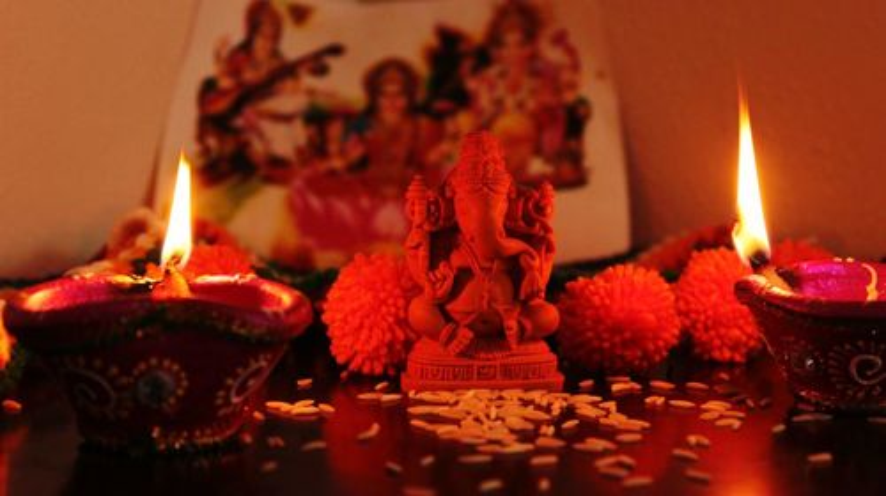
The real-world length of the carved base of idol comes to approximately 4 centimetres.
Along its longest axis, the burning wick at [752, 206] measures 5 centimetres.
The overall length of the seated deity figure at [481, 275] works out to 7 centimetres.
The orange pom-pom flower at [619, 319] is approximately 3 centimetres in width.
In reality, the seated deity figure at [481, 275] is 4 centimetres wide.
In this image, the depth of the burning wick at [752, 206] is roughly 53 centimetres.
